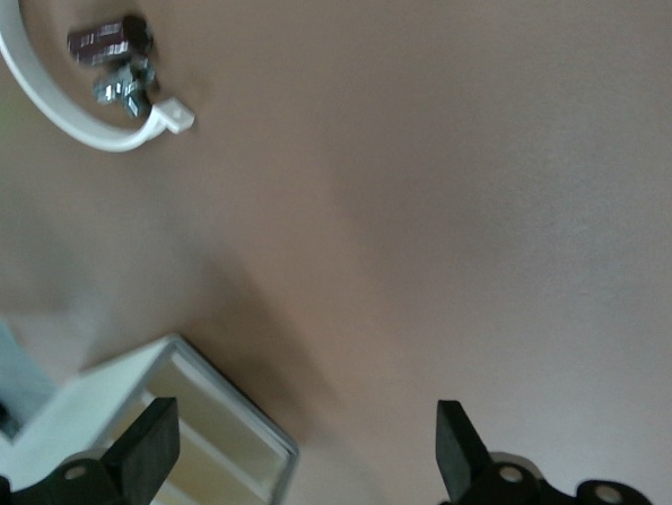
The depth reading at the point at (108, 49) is 33.0 cm.
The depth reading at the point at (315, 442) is 65.1 cm.
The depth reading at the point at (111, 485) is 9.8 cm.
